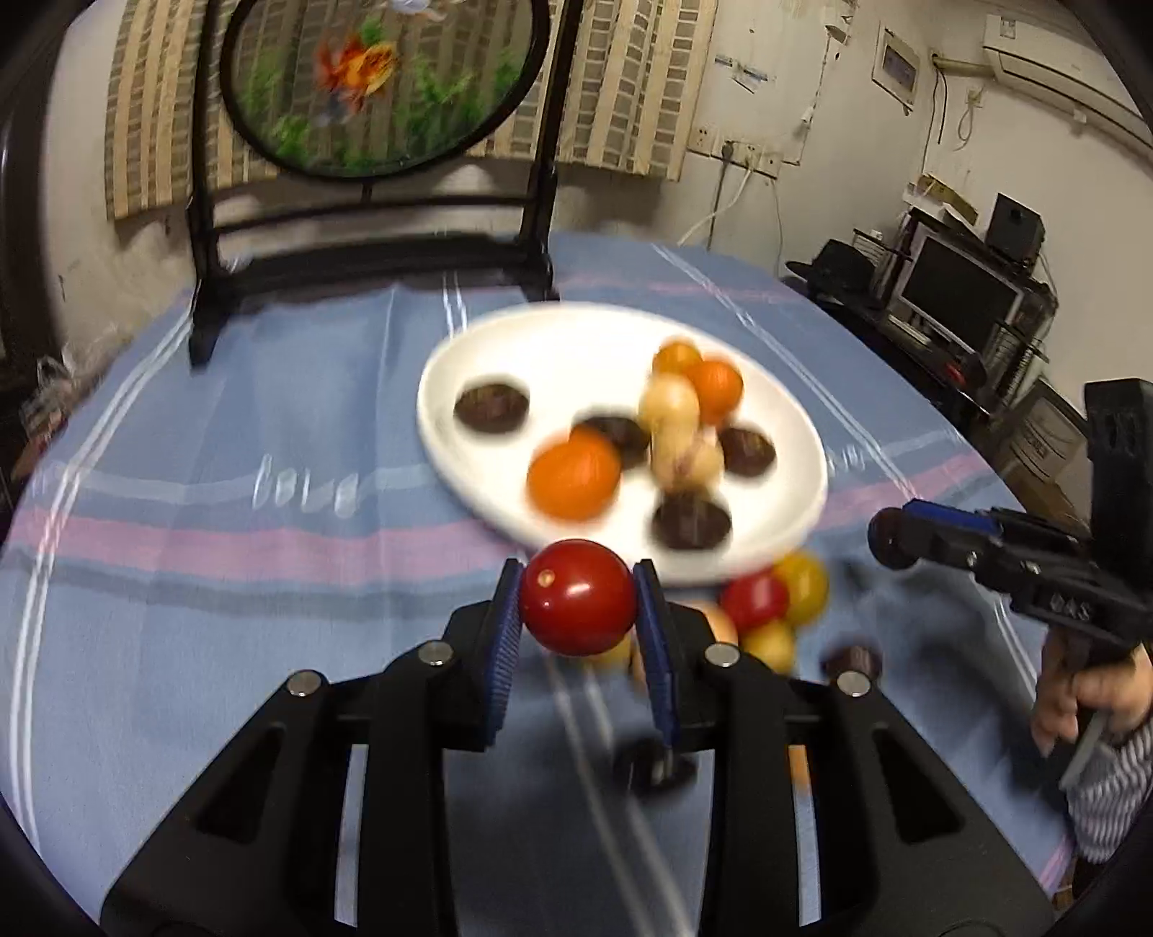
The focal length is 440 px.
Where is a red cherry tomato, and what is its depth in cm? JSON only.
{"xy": [577, 607], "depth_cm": 10.1}
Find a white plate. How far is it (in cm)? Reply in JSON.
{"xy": [462, 375], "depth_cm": 27.6}
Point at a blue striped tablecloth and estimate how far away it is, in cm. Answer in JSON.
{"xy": [217, 505], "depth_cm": 18.1}
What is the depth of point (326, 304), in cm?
36.3
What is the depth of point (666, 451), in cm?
22.7
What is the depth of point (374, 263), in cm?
36.7
